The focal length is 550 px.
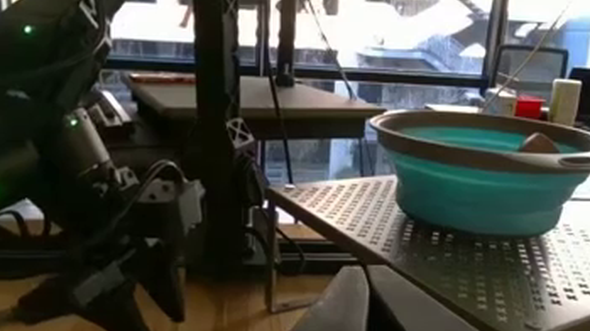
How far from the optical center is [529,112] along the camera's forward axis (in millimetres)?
2202

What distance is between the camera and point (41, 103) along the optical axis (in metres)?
0.392

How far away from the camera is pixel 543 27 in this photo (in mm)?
3404

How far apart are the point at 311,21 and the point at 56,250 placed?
9.437 ft

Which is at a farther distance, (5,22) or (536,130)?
(536,130)

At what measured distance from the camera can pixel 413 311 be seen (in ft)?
0.264

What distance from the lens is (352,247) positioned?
417 millimetres

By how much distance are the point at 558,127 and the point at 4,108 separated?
1.524 feet

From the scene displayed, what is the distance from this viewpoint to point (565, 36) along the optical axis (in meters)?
3.415

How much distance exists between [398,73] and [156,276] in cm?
312.1

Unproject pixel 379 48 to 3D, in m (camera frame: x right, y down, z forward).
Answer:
(0.529, -0.727, 3.407)

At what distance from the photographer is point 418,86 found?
345.0cm

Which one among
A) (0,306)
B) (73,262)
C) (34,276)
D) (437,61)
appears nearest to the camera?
(73,262)

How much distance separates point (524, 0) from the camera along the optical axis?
132.88 inches

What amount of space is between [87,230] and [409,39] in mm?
3214

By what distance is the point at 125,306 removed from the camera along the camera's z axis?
43.0 centimetres

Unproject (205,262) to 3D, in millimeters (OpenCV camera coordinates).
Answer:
(-107, 117, 660)

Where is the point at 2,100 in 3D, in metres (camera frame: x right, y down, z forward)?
(-0.205, -0.045, 0.395)

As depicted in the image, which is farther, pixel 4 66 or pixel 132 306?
pixel 132 306

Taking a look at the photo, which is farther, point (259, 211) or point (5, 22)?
point (259, 211)

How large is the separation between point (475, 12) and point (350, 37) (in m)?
0.799

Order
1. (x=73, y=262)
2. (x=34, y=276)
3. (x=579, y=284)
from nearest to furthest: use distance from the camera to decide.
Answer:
(x=579, y=284)
(x=73, y=262)
(x=34, y=276)

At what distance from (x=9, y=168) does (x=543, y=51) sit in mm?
3527
